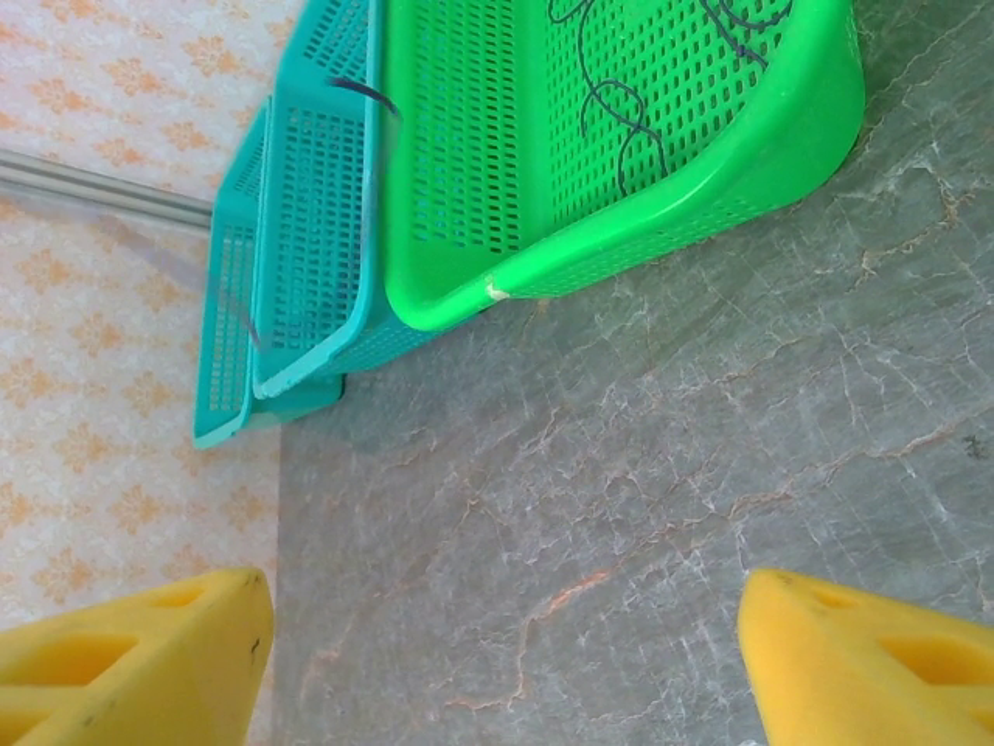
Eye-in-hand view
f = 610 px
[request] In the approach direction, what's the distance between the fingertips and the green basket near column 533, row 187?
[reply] 0.334 metres along the approach axis.
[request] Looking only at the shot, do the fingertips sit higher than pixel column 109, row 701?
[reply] Yes.
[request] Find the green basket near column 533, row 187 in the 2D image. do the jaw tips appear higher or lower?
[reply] The jaw tips are lower in the 2D image.
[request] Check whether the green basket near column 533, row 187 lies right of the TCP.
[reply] yes
